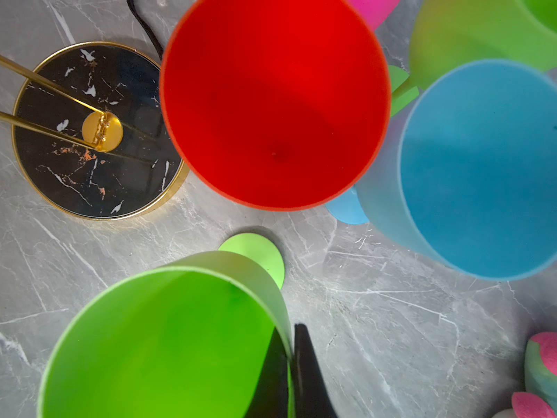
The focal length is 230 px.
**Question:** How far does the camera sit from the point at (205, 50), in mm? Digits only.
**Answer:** 97

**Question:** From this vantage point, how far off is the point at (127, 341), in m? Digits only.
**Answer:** 0.109

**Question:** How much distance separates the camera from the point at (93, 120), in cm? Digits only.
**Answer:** 22.6

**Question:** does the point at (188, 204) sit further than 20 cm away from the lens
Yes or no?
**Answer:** Yes.

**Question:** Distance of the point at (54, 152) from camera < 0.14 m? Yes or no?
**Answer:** No.

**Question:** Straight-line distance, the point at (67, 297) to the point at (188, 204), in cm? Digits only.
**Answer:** 14.8

